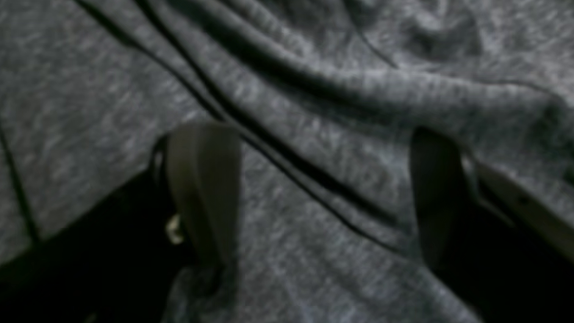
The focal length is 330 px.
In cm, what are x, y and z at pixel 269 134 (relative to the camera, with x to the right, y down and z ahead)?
(-0.5, -0.9, 11.3)

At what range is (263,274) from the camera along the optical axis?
0.342 feet

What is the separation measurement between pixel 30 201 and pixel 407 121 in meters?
0.125

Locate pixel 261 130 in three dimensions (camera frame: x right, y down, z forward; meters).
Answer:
(-0.008, -0.010, 0.113)

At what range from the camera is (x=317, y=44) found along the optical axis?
12.0 centimetres

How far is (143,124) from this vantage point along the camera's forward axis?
0.116 m

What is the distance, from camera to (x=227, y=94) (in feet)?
0.376

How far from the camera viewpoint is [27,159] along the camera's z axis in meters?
0.115

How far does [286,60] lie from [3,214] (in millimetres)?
101

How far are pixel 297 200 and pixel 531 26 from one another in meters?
0.112

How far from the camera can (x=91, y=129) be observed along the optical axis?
0.116 m

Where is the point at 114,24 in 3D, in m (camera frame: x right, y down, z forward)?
(-0.057, -0.046, 0.121)

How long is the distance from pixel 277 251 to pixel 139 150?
5.5cm

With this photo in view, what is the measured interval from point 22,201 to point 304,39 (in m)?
0.105

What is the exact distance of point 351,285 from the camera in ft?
0.345

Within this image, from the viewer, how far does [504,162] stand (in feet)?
0.375

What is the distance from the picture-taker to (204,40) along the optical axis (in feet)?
0.389

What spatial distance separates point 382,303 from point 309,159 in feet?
0.172
